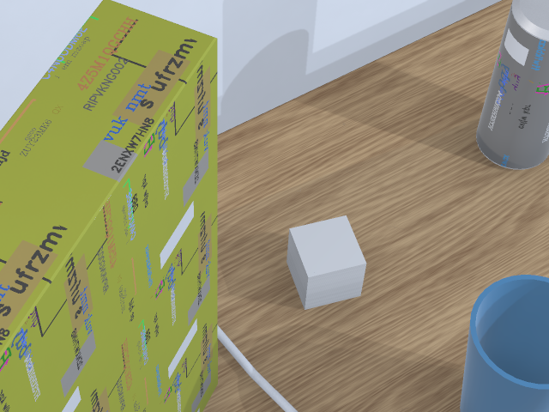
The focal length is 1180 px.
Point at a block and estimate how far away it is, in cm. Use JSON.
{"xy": [325, 262], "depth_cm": 72.5}
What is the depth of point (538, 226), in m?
0.794
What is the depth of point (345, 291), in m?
0.745
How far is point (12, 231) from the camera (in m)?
0.414
